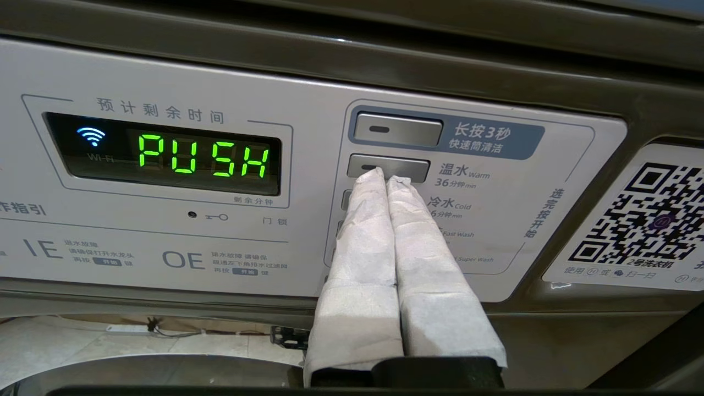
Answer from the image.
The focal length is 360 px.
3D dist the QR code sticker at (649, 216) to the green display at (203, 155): 185 mm
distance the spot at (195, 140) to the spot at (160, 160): 16 mm
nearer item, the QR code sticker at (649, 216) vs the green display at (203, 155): The green display
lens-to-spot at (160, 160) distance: 118 mm
